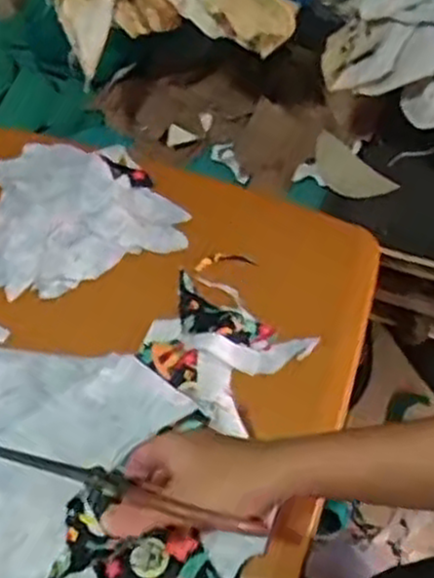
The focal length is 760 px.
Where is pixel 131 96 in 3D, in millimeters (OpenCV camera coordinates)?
(-103, -233, 905)

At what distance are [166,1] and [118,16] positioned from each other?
0.05m

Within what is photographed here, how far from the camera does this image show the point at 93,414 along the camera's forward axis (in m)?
0.61

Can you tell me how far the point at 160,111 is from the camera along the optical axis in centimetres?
89.5

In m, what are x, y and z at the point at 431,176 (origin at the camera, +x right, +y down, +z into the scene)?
(0.253, -0.132, 0.870)

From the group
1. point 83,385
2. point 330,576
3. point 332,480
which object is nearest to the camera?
point 332,480

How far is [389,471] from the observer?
0.44 metres

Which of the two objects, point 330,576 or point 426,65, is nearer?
point 426,65

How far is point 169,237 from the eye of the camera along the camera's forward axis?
2.381 feet

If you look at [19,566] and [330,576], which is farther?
[330,576]

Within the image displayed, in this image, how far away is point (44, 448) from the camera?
23.31 inches

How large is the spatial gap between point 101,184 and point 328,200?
27.1 cm

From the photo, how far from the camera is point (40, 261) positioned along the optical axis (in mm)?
708

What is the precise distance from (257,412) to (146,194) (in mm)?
250

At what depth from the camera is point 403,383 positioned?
4.435ft

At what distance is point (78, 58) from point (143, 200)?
0.15 meters

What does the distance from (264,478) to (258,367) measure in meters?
0.19

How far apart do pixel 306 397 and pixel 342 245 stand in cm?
16.5

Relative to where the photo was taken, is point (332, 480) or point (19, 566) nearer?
point (332, 480)

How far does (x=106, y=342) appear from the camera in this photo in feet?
2.59

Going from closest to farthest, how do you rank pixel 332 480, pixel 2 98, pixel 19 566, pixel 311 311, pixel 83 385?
1. pixel 332 480
2. pixel 19 566
3. pixel 83 385
4. pixel 311 311
5. pixel 2 98

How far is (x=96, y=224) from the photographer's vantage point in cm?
72.8

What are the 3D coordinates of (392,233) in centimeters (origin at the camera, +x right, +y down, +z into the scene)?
(20.0, -6.3, 84.7)
